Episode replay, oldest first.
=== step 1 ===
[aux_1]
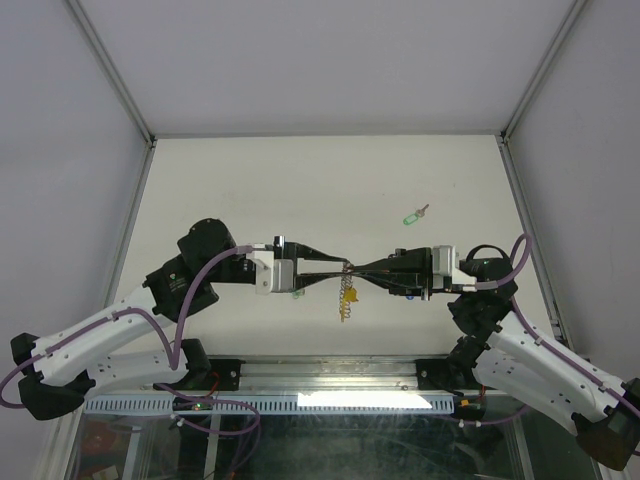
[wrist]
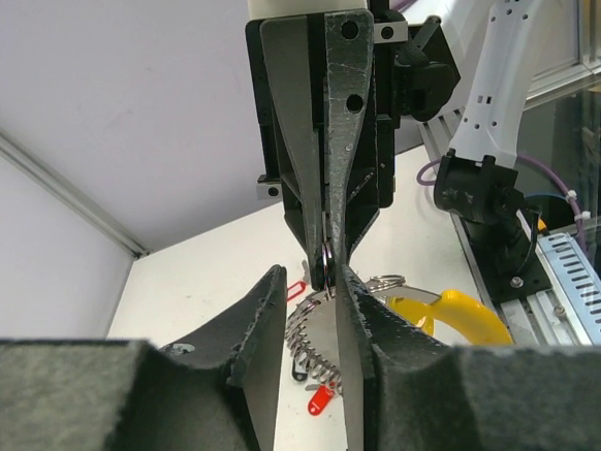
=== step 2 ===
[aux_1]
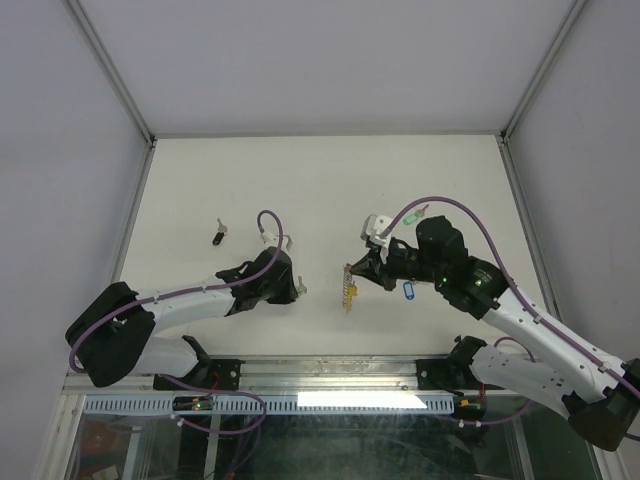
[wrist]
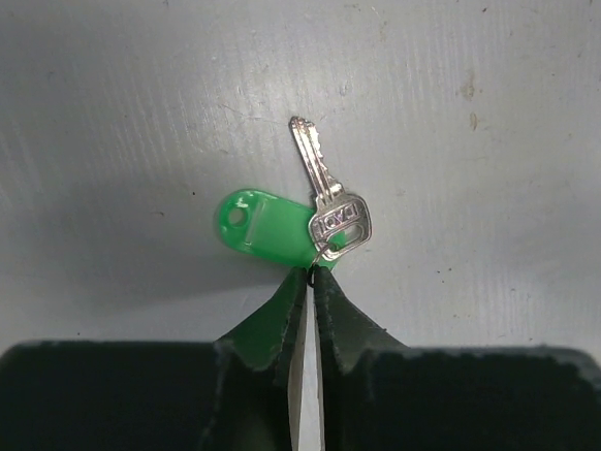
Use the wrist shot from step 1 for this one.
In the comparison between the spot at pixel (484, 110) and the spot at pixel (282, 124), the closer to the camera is the spot at pixel (282, 124).
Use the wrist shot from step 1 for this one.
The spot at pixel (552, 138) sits 0.642 meters from the camera.
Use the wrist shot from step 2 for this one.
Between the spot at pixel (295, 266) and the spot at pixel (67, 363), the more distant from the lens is the spot at pixel (295, 266).
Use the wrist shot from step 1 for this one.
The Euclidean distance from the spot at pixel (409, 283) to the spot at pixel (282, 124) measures 0.433 meters.
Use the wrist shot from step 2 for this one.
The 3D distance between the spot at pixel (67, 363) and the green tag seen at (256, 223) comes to 0.106 meters.
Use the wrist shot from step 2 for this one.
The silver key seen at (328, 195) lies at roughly 0.147 meters from the camera.
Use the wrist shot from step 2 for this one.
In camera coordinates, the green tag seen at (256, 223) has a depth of 0.139 meters.
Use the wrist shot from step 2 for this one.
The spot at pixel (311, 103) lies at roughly 0.136 meters from the camera.
